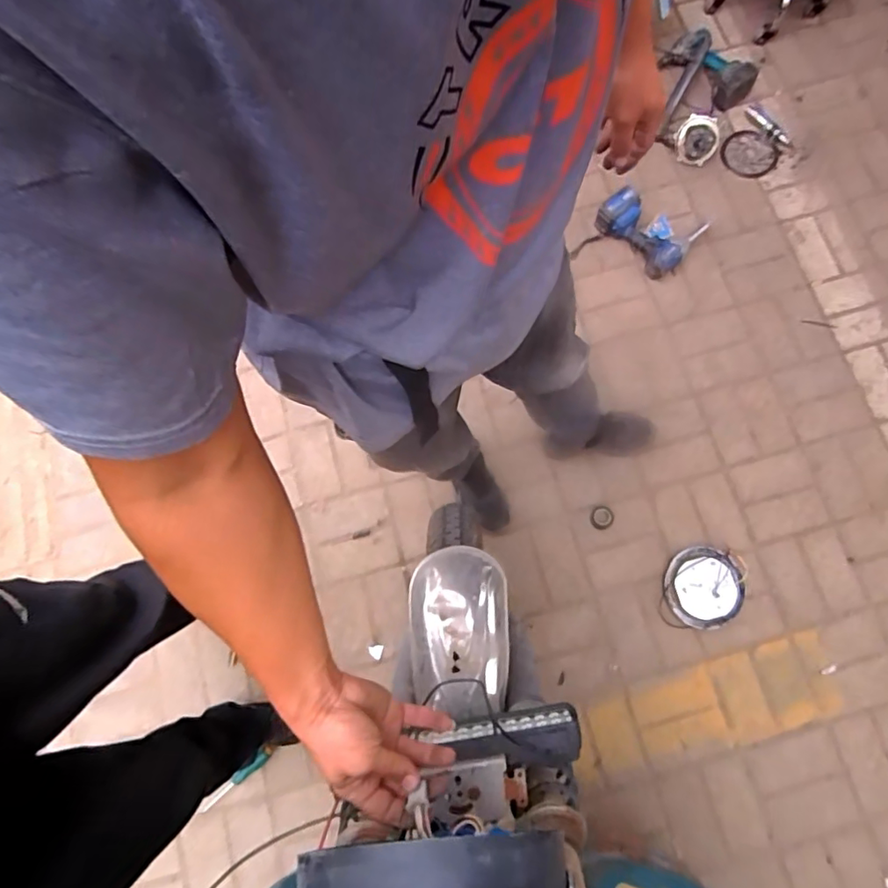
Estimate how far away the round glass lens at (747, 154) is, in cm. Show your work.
Edge pixels: (719, 153), (782, 153)
Physical size ≈ 17.5 cm
Size in pixels = 782 − 719 = 63 px
Focal length ≈ 530 px
Depth = focal length × physical size / size in pixels = 530 × 17.5 / 63 = 147.2 cm
